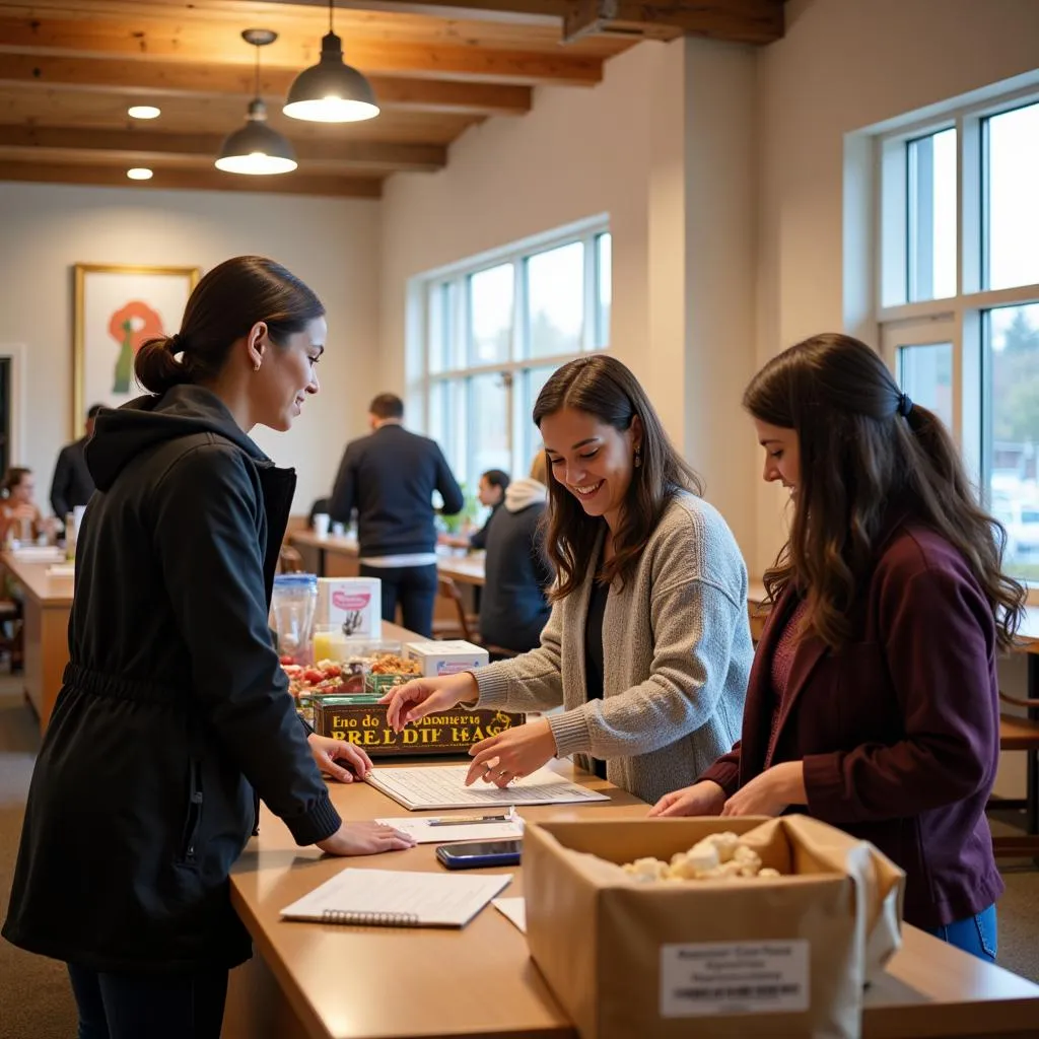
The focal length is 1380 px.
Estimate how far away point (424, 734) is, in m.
2.56
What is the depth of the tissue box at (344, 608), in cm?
417.2
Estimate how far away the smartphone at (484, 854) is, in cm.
184.1
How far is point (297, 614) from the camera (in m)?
3.81
